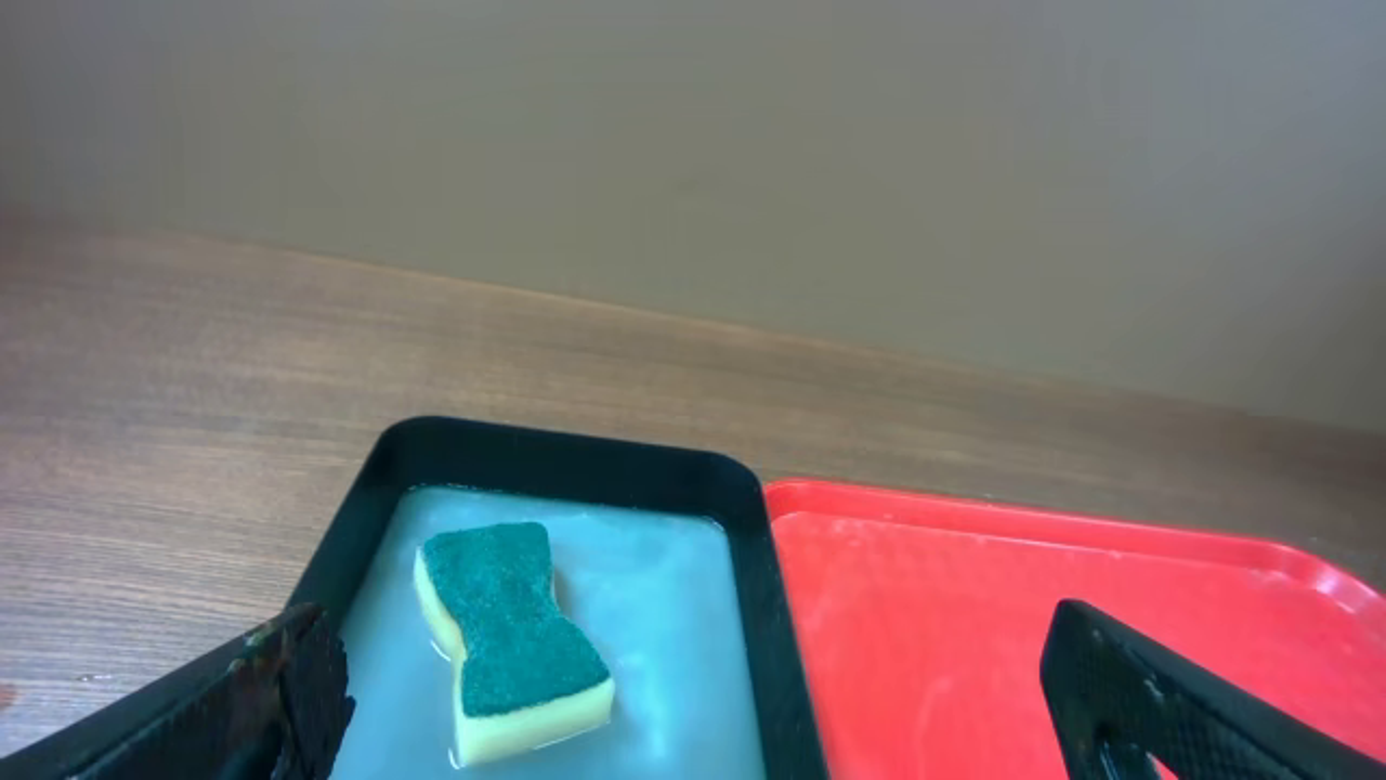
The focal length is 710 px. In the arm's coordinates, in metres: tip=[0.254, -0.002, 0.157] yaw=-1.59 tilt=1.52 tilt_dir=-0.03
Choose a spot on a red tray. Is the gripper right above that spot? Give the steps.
Red tray: at (925, 575)
Spot straight below the gripper: below the image
Gap right in the image ≈ 0.161 m
Gap up in the image ≈ 0.216 m
Image right, in the arm's axes = (cos(yaw), sin(yaw)) = (cos(-1.59), sin(-1.59)) = (-0.019, -1.000)
Image up, in the arm's axes = (-sin(yaw), cos(yaw)) = (1.000, -0.019)
Move = gap right × image right + gap up × image up = 0.161 × (-0.019, -1.000) + 0.216 × (1.000, -0.019) = (0.213, -0.165) m
New position = tip + move = (0.254, -0.002) + (0.213, -0.165) = (0.467, -0.167) m
Distance to move = √(0.213² + (-0.165)²) = 0.269 m
Lined up (within 0.02 m)? 0.269 ≥ 0.02, so no
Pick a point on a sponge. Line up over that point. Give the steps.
Sponge: at (531, 674)
Spot straight below the gripper: below the image
Gap right in the image ≈ -0.030 m
Gap up in the image ≈ 0.098 m
Image right, in the arm's axes = (cos(yaw), sin(yaw)) = (cos(-1.59), sin(-1.59)) = (-0.019, -1.000)
Image up, in the arm's axes = (-sin(yaw), cos(yaw)) = (1.000, -0.019)
Move = gap right × image right + gap up × image up = -0.030 × (-0.019, -1.000) + 0.098 × (1.000, -0.019) = (0.099, 0.028) m
New position = tip + move = (0.254, -0.002) + (0.099, 0.028) = (0.353, 0.026) m
Distance to move = √(0.099² + 0.028²) = 0.103 m
Lined up to begin with (within 0.02 m)? 0.103 ≥ 0.02, so no
